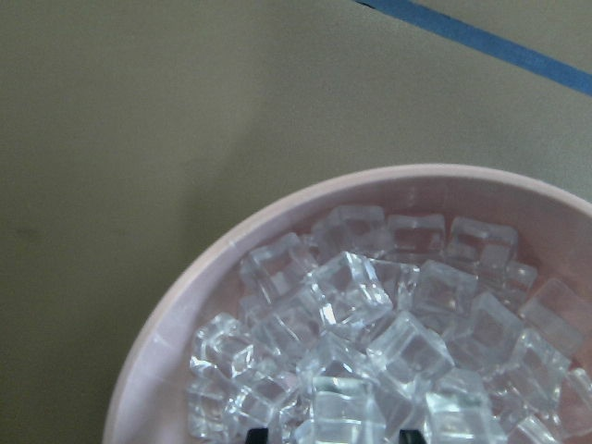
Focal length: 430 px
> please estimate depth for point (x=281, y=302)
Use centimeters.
Close to 16.8 centimeters.
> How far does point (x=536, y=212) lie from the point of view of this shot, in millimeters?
Approximately 141 millimeters.
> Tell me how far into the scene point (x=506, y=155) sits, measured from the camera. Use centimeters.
Depth: 22.2 centimeters.
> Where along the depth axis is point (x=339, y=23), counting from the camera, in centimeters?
It's 21.4 centimeters away.
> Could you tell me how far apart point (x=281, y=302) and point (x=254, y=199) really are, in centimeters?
They're about 7.0 centimeters apart.
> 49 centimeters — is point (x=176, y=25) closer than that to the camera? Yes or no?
Yes
